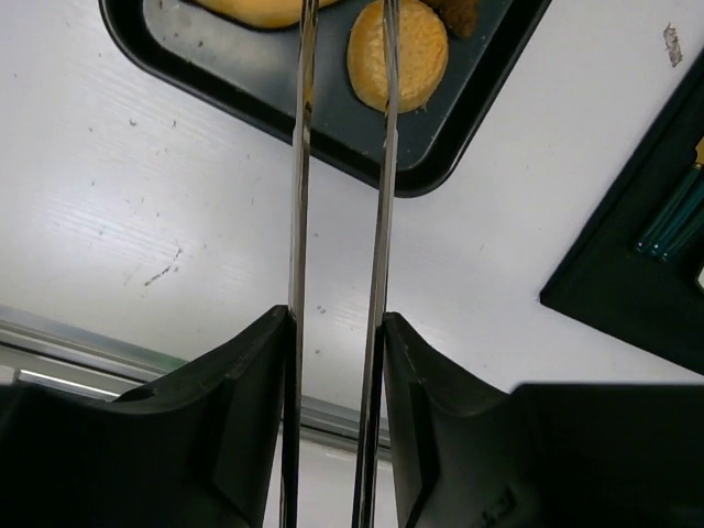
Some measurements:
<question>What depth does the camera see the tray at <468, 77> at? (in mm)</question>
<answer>303 mm</answer>
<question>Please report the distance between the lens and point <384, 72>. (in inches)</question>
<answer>10.2 in</answer>
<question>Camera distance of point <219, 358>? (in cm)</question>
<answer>9.6 cm</answer>
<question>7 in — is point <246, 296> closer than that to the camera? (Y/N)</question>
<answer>N</answer>
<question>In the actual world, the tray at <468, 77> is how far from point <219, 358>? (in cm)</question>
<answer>28.1 cm</answer>
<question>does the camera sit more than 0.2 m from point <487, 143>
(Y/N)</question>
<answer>Y</answer>
